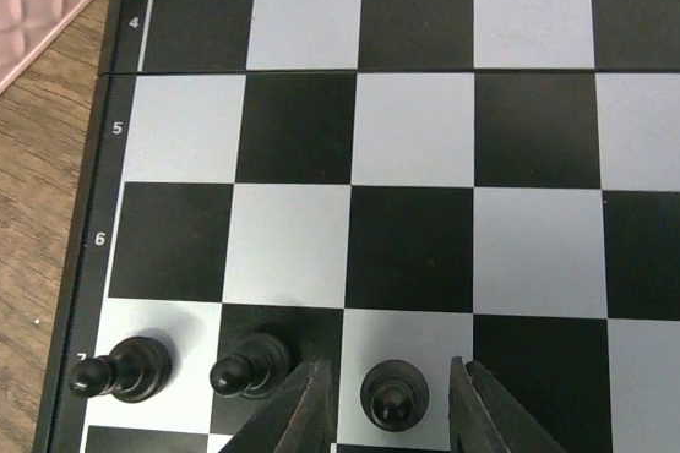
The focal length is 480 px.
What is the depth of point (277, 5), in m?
0.137
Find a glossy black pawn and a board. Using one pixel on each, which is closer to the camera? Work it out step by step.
Glossy black pawn: at (396, 392), depth ≈ 10.3 cm
Board: at (423, 145), depth ≈ 12.5 cm
Depths: 10.3 < 12.5
Closer to the camera: glossy black pawn
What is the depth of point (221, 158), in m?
0.130
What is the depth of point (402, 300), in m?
0.118
